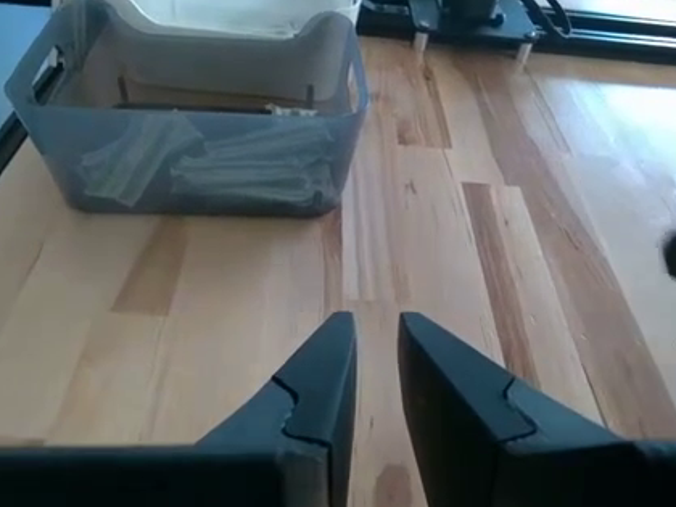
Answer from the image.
To be centred horizontally in the shot, must the grey bin located at 185,123 move to the right or to the left?
right
Quick one: the grey bin located at 185,123 wider than 30 centimeters? True or false?
false
